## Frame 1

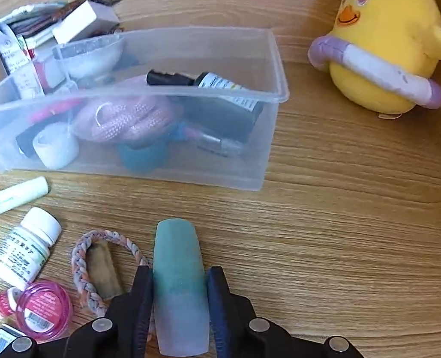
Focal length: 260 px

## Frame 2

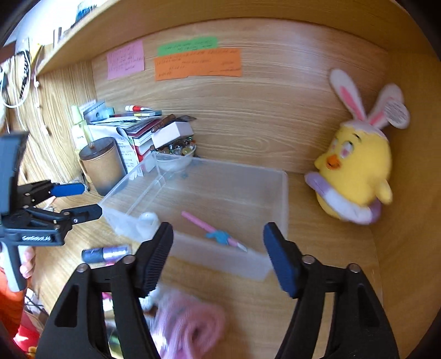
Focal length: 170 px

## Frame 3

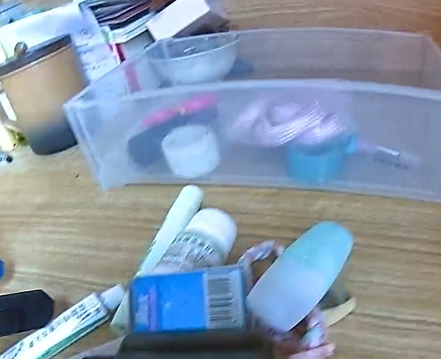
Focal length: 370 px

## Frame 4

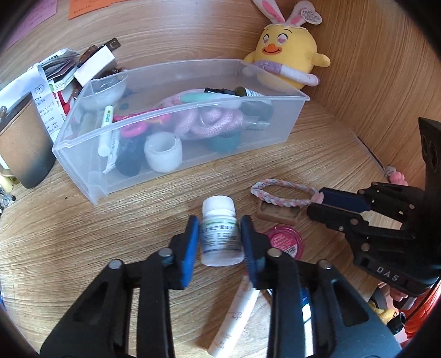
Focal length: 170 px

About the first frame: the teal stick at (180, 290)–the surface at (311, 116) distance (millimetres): 217
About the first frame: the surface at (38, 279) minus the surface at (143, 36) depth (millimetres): -122
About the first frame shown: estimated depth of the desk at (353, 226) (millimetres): 159
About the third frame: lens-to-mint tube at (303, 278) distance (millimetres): 142
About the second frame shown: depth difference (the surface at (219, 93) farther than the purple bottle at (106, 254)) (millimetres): 127
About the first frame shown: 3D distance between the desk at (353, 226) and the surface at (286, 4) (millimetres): 309
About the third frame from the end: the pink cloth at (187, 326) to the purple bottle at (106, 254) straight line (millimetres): 168
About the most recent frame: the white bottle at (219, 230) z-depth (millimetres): 111
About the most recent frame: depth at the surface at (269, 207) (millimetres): 145
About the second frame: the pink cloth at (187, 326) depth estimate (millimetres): 118
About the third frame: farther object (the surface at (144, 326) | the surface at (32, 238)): surface at (32, 238)
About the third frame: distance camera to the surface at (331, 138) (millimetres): 210
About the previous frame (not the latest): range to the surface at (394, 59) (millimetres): 304
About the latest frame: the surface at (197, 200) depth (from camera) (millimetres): 155
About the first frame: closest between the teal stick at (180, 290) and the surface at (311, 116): teal stick at (180, 290)
